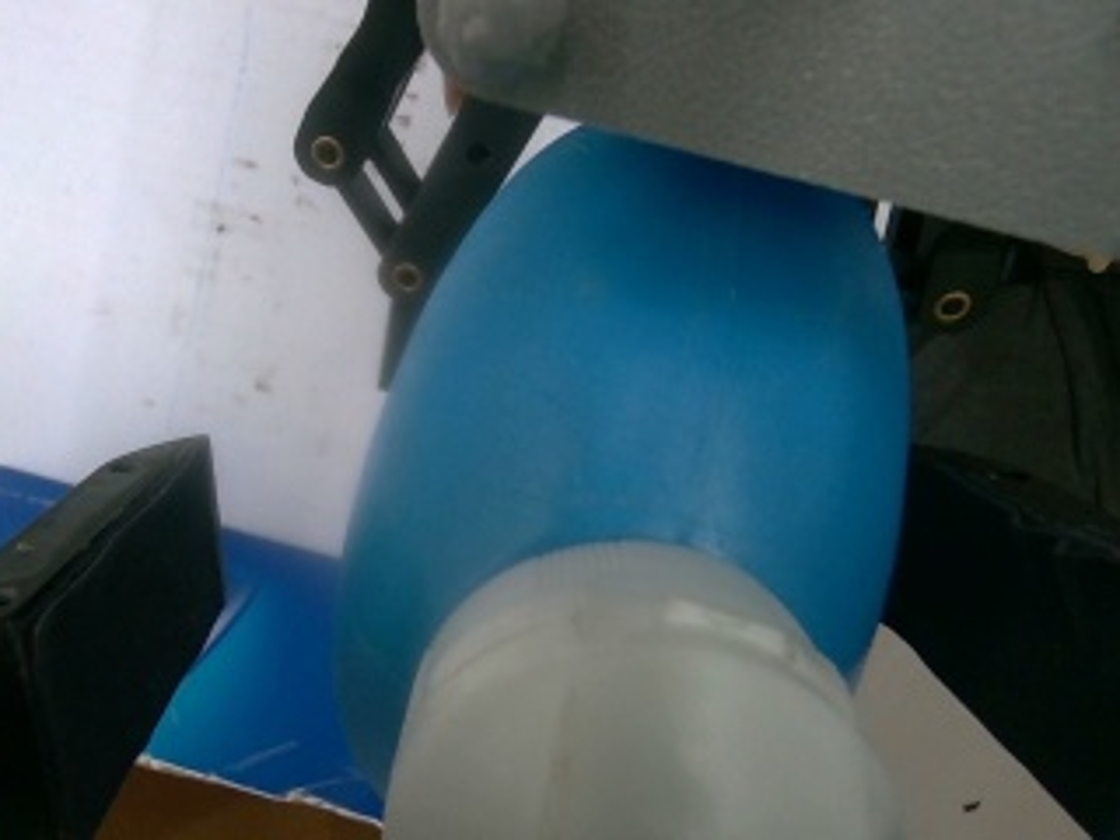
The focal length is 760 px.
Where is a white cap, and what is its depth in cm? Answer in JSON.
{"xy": [628, 712], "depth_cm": 5.0}
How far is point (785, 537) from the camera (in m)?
0.069
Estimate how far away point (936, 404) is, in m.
0.461
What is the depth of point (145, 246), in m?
0.356
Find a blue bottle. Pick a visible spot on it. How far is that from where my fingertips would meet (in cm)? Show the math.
Where the fingertips would meet: pixel (538, 471), depth: about 11.4 cm
Blue bottle: pixel (645, 400), depth: about 7.0 cm
Forward = object depth - fingertip depth = 7.0 - 11.4 = -4.4 cm
Right of the fingertips: about 0.6 cm
Down from the fingertips: about -0.9 cm
Total distance = sqrt(forward^2 + right^2 + down^2) = sqrt((-4.4)^2 + 0.6^2 + (-0.9)^2) = 4.5 cm
